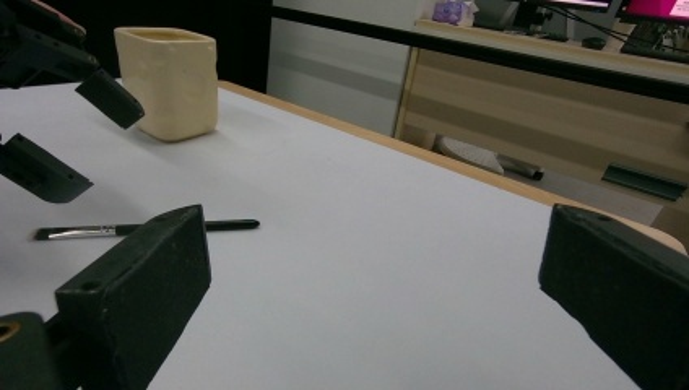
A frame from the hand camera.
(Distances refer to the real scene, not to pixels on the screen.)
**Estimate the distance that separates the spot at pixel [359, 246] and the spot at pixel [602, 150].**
I'd say 131.3 cm.

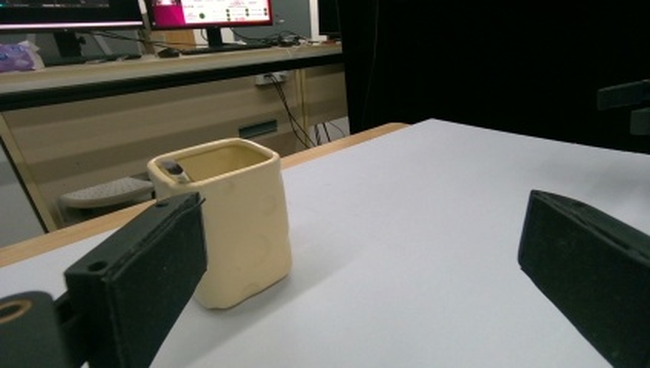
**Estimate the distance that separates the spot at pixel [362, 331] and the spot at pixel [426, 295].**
I'd say 6.2 cm.

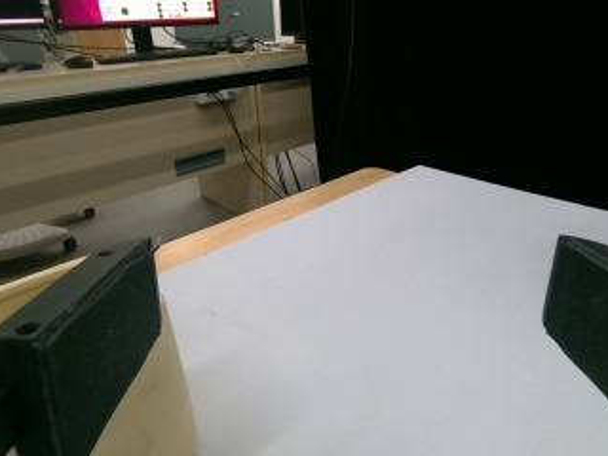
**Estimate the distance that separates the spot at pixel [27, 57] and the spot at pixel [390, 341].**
I'd say 196.1 cm.

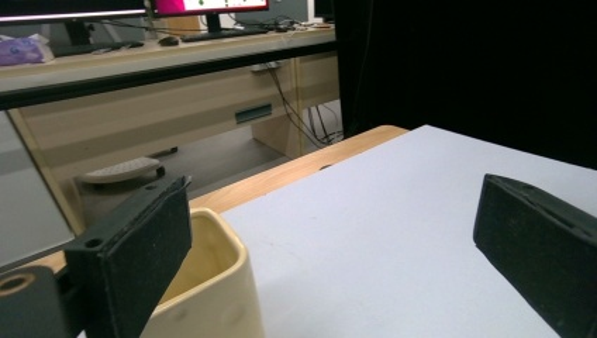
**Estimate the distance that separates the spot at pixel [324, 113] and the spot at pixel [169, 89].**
I'd say 102.6 cm.

